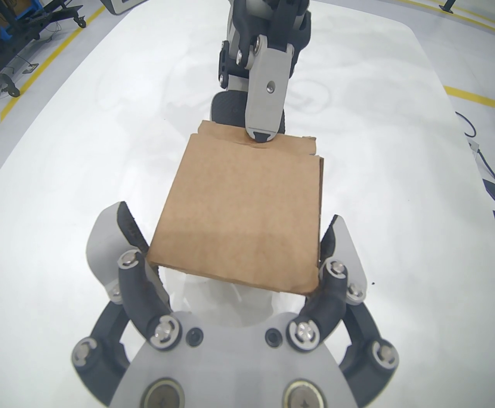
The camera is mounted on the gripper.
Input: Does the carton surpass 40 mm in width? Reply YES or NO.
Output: YES
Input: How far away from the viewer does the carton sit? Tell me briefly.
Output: Roughly 98 mm.
